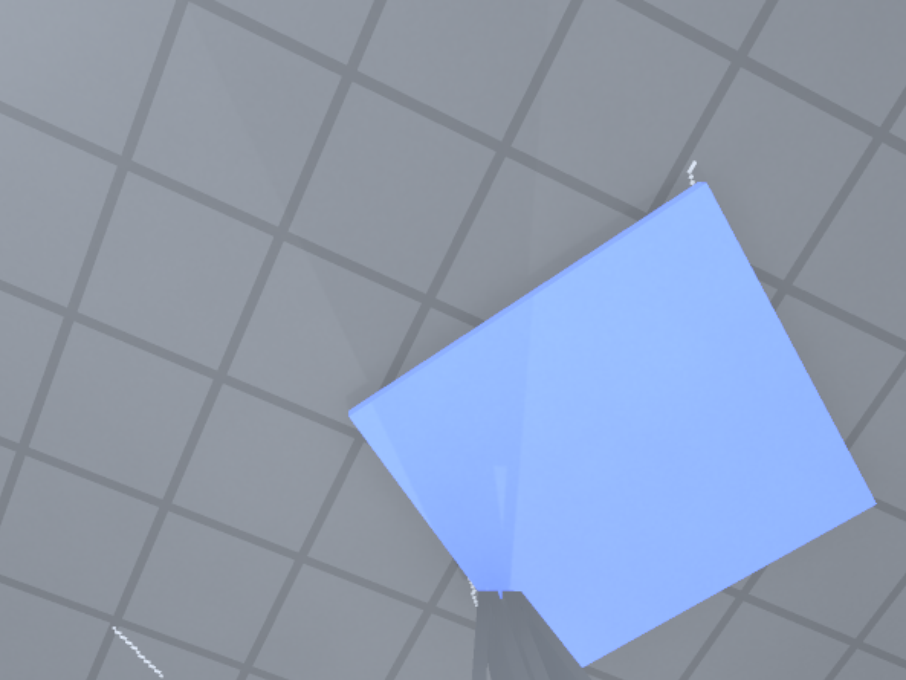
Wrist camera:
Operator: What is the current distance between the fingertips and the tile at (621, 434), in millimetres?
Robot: Approximately 31mm.
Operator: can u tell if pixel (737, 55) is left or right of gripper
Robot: Looks like right.
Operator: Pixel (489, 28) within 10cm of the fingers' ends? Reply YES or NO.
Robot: YES
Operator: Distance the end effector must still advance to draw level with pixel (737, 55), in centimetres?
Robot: Pixel (737, 55): 0.7cm.
